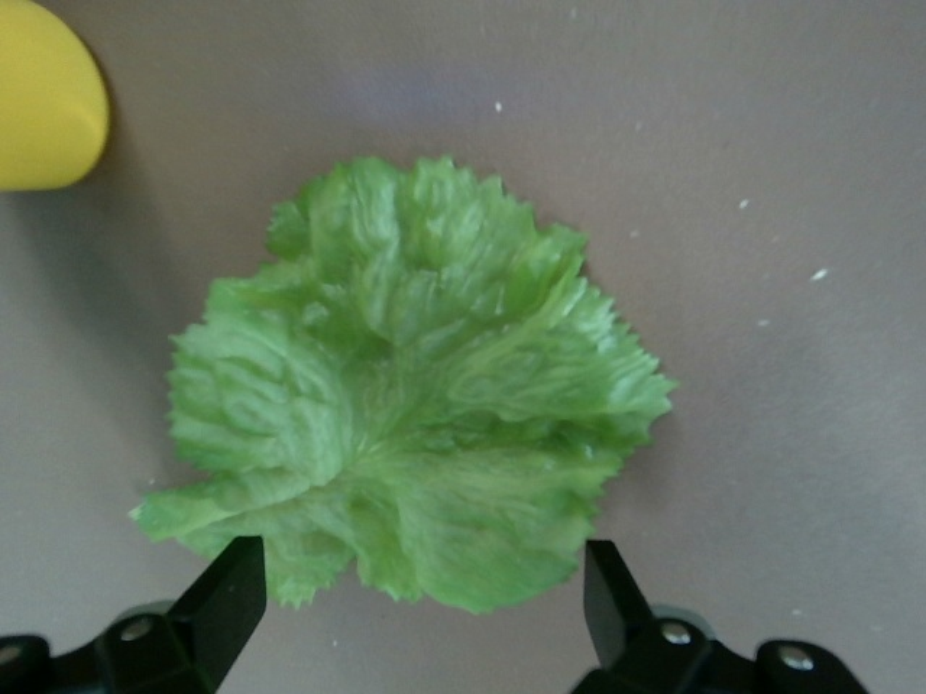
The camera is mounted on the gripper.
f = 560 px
Q1. If your eyes travel up the frame, which of the yellow bottle at (52, 93) or the leaf at (415, 401) is the final one they meet?
A1. the yellow bottle

Q2. Rotate this image 180 degrees: would the leaf at (415, 401) then appear lower than the yellow bottle at (52, 93)?
A2. no

Q3. Counting pixel columns from the left edge, does the leaf at (415, 401) sit in a lower-numbered column than the yellow bottle at (52, 93)?
A3. no

Q4. To guide a person at the camera from the yellow bottle at (52, 93) to the leaf at (415, 401), do I say go right or left?
A4. right

